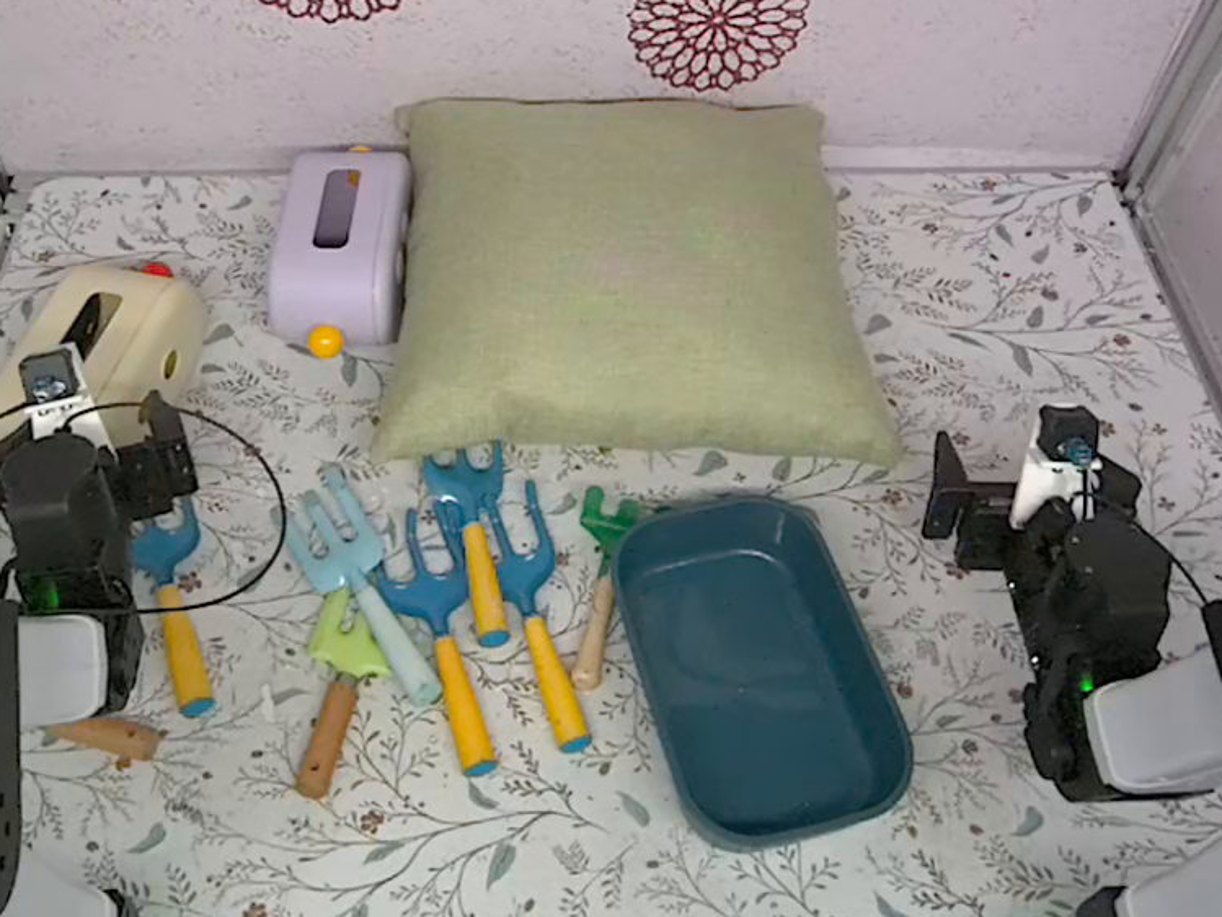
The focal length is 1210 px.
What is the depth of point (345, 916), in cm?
80.7
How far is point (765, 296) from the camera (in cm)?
98.0
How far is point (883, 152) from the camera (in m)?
1.272
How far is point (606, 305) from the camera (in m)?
0.968
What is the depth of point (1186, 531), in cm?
99.2
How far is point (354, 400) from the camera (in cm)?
107.1
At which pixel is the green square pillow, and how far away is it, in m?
(614, 273), 0.982 m
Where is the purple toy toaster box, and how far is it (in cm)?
(338, 278), 104.8 cm
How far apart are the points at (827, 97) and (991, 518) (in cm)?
53.2
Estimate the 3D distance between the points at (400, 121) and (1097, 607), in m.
0.769
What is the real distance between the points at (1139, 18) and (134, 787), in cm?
109.9
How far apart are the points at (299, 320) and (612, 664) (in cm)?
39.1
